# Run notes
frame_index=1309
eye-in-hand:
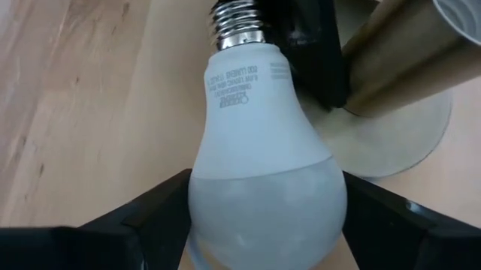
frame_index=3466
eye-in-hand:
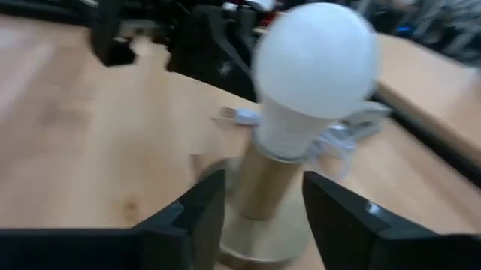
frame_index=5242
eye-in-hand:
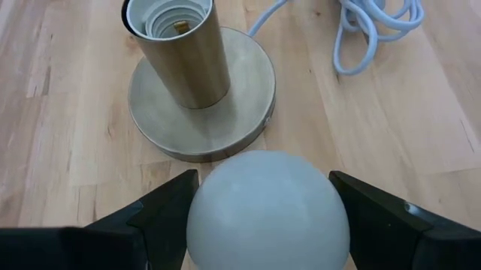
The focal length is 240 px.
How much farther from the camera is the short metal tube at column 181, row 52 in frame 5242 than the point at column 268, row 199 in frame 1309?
28 mm
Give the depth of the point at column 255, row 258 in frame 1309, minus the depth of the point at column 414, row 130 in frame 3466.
-291 mm
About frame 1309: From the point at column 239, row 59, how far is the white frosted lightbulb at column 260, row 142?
33 mm
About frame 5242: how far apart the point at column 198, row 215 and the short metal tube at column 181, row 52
72 mm
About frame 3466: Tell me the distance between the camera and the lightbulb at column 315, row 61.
99 mm
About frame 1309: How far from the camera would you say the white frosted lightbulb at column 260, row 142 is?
86 mm
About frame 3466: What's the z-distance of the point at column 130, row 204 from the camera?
177 mm
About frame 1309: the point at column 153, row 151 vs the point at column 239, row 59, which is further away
The point at column 153, row 151
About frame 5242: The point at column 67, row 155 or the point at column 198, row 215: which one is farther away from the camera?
The point at column 67, row 155
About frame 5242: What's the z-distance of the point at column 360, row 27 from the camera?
172 mm
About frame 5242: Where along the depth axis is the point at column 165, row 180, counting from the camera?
149 mm
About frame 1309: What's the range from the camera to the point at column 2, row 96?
123 mm
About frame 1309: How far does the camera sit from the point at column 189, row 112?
130 mm
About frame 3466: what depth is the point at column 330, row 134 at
311 mm
